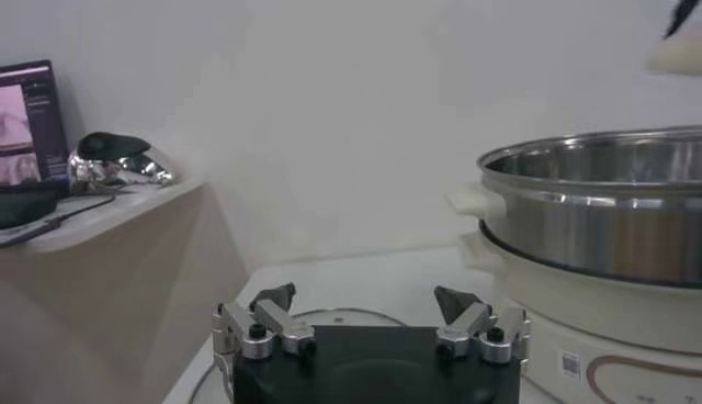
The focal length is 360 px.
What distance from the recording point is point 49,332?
77.8 centimetres

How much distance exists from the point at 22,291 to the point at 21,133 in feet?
1.123

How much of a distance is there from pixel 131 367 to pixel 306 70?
29.17 inches

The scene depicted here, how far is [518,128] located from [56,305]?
1.006 m

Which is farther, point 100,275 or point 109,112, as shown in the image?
point 100,275

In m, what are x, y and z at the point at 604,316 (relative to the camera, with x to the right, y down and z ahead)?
(0.188, 0.083, 0.267)

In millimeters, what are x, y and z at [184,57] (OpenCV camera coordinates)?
(-306, -266, 645)

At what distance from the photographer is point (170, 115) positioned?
0.669 meters

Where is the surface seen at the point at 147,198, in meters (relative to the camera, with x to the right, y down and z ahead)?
(-0.316, -0.011, 0.547)

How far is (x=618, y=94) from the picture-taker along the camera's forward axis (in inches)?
24.65

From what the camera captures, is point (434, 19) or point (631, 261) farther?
point (434, 19)

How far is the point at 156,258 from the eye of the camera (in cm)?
73.1

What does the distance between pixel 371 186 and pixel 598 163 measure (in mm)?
361

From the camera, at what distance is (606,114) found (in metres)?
0.635

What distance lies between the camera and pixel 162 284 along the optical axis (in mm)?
744

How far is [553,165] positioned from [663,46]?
0.563 ft

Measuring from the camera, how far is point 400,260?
66.9 centimetres

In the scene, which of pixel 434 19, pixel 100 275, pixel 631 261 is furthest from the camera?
pixel 100 275

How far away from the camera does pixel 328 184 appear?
2.249 feet

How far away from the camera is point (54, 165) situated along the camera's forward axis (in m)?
0.670

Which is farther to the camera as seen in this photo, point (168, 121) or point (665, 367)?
point (168, 121)

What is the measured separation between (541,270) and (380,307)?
28.3cm

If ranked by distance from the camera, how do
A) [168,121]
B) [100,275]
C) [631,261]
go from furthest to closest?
[100,275]
[168,121]
[631,261]
